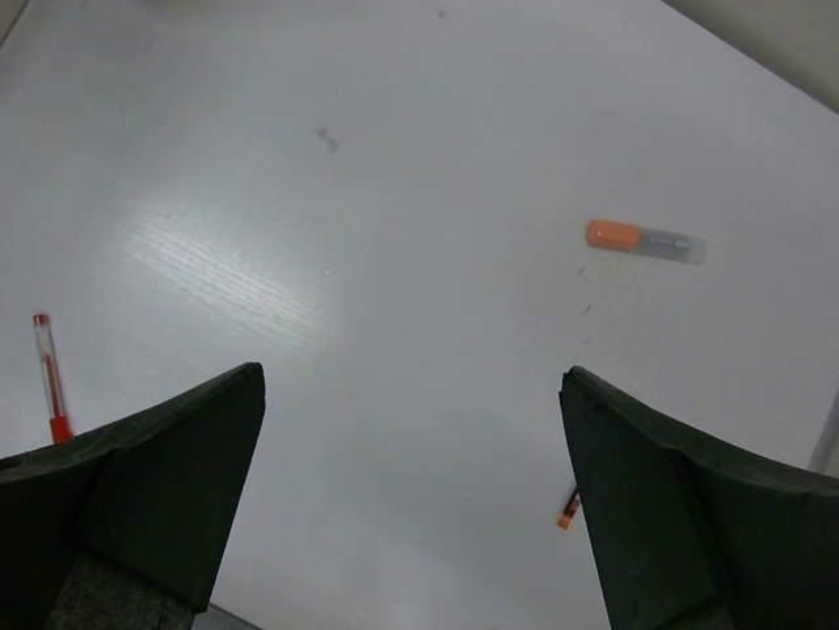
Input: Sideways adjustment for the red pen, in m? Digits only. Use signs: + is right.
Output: -0.299
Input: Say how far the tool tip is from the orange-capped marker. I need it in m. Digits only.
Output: 0.401
